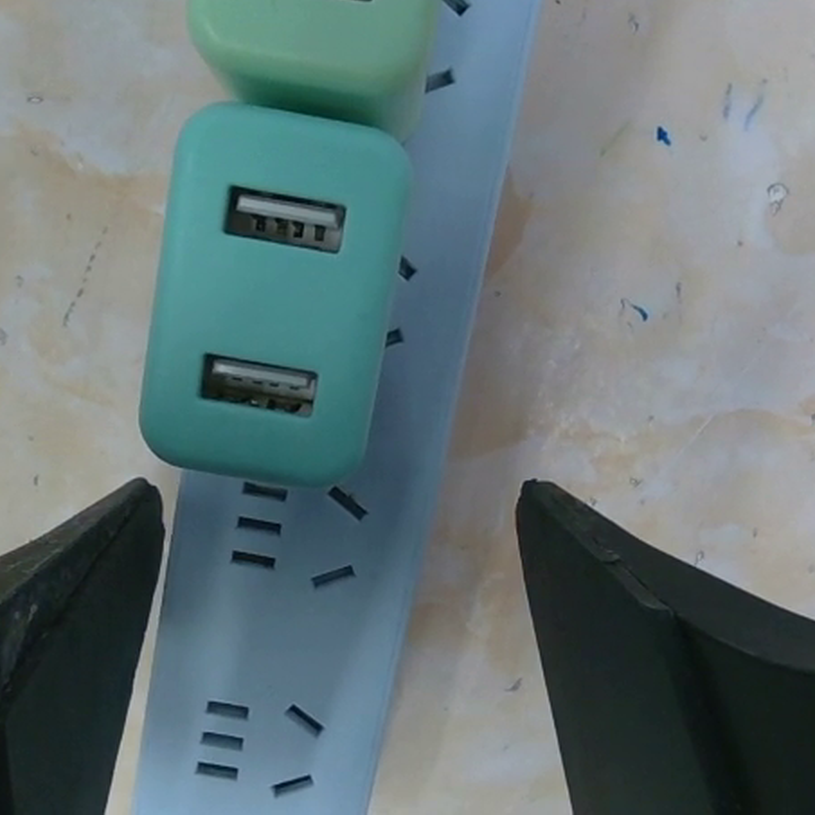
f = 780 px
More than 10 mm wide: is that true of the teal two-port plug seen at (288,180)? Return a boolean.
True

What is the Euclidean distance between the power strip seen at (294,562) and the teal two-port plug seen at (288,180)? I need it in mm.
Roughly 76 mm

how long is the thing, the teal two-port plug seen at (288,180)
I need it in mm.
Roughly 39 mm

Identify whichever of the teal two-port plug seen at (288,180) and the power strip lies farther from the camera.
The power strip

